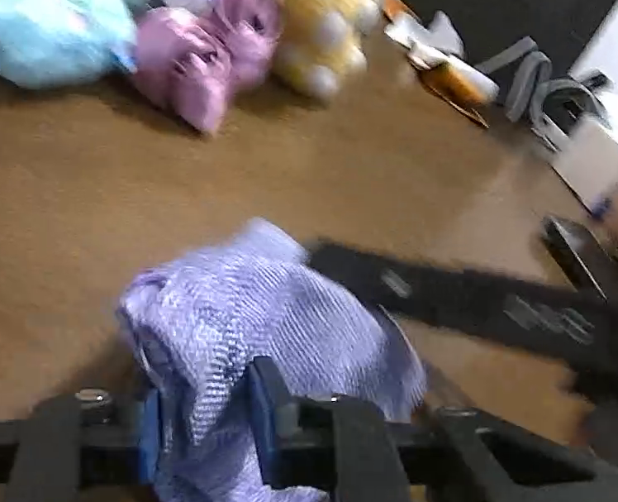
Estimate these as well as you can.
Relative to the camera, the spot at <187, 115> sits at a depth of 30 cm.
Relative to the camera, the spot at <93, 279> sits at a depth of 20 cm.
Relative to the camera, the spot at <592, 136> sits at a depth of 61 cm.
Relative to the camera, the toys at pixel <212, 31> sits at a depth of 31 cm.
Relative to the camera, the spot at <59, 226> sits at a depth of 21 cm.
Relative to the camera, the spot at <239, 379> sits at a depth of 14 cm.
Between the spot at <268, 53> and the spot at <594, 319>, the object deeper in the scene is the spot at <268, 53>.
